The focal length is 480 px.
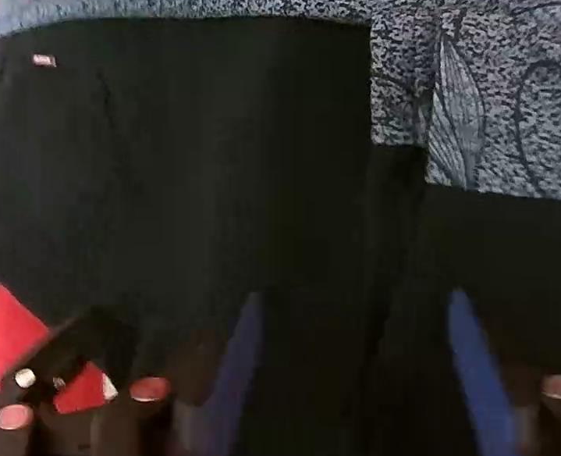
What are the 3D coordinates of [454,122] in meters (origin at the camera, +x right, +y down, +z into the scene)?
(0.053, -0.032, 0.137)

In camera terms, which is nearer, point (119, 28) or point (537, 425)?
point (537, 425)

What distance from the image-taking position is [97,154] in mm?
242

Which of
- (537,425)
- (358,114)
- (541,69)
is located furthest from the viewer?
(358,114)

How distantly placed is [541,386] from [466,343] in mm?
29

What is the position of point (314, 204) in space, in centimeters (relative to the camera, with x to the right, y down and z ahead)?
(1.2, -0.8, 17.8)

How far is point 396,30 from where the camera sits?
0.151 metres

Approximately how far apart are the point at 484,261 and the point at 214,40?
0.485 feet

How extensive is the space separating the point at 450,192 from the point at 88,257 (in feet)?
0.608

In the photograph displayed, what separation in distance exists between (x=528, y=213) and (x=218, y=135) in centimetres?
12.7

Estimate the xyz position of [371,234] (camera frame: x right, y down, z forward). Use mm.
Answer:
(31, 2, 165)

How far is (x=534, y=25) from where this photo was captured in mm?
124

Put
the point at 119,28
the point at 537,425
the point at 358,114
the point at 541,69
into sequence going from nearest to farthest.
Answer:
1. the point at 537,425
2. the point at 541,69
3. the point at 358,114
4. the point at 119,28

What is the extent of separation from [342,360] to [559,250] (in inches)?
3.18

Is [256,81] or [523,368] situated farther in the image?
[256,81]

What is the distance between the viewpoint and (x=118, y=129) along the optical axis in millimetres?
236

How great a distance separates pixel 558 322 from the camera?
0.127 meters

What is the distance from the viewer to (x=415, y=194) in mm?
155

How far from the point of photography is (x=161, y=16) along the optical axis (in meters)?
0.218

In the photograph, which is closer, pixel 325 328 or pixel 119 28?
pixel 325 328

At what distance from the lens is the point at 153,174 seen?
222 millimetres

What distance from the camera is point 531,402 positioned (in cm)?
7.3

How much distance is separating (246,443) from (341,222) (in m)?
0.094
